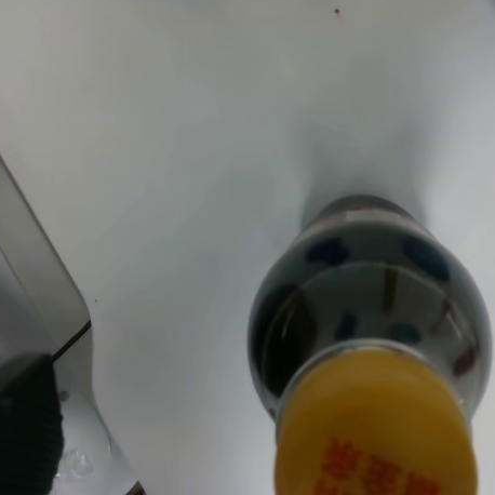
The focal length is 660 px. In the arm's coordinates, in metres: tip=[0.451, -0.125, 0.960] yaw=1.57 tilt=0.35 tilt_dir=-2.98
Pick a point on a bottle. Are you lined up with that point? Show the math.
Bottle: at (373, 300)
Where the gripper would land: (318, 400)
Error right in the image ≈ 0.012 m
Error up in the image ≈ 0.014 m
Image right, in the arm's axes = (cos(yaw), sin(yaw)) = (cos(1.57), sin(1.57)) = (0.001, 1.000)
Image up, in the arm's axes = (-sin(yaw), cos(yaw)) = (-1.000, 0.001)
Move = error right × image right + error up × image up = 0.012 × (0.001, 1.000) + 0.014 × (-1.000, 0.001) = (-0.014, 0.012) m
Goal = tip + move = (0.451, -0.125) + (-0.014, 0.012) = (0.437, -0.113) m
Length of the move = √((-0.014)² + 0.012²) = 0.018 m
Lined up (within 0.02 m)? 0.018 < 0.02, so yes
